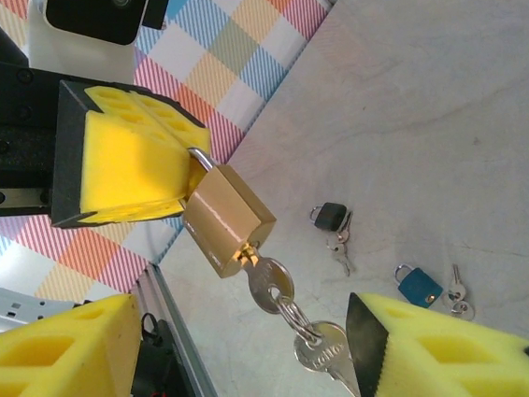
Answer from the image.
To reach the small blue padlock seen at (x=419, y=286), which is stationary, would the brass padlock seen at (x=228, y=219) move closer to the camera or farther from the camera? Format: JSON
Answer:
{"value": "farther"}
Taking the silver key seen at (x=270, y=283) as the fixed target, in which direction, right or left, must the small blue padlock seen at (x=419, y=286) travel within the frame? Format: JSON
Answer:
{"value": "left"}
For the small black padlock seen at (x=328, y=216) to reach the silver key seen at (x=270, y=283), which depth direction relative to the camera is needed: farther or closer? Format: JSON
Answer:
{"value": "closer"}
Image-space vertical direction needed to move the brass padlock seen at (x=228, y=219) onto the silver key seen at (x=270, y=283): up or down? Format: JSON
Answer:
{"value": "down"}
